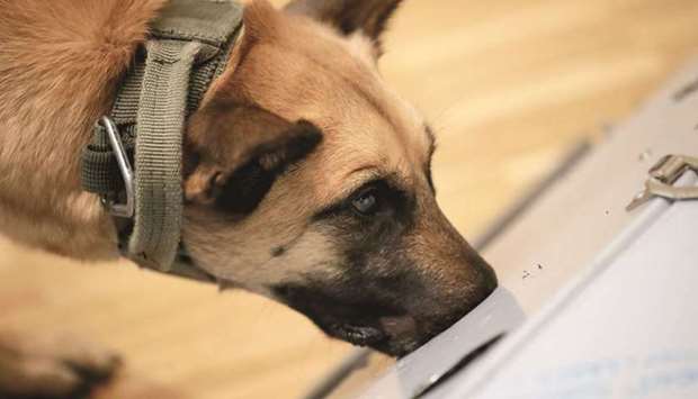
Input: So how far away from us is the metal d-ring in this picture (m)?
Output: approx. 0.596 m
Input: Would the point at [663, 268] be more than 0.4 m from the camera in this shot? (Y/N)
Output: Y
Input: How far back from the lens is the point at [94, 197] (m)?
Output: approx. 0.634 m
